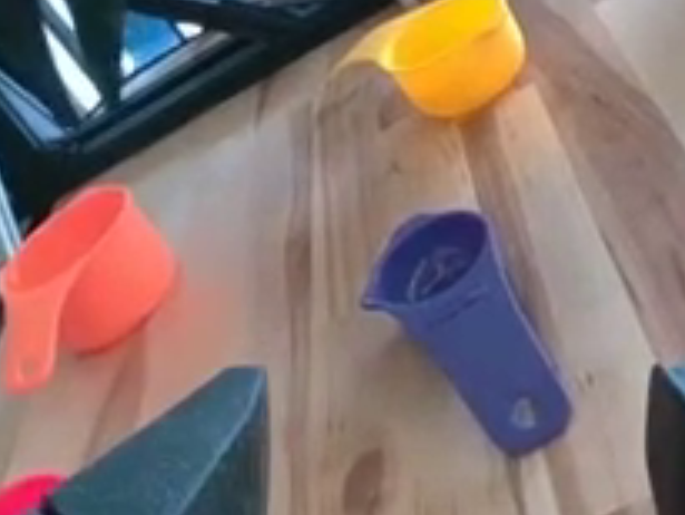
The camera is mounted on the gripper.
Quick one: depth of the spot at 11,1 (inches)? about 19.7 inches
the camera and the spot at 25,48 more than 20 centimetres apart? yes
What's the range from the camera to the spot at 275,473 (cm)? about 41.8 centimetres
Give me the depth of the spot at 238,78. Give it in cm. about 78.5 centimetres
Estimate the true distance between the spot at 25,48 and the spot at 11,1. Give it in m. about 0.024 metres
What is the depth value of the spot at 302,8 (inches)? about 30.1 inches
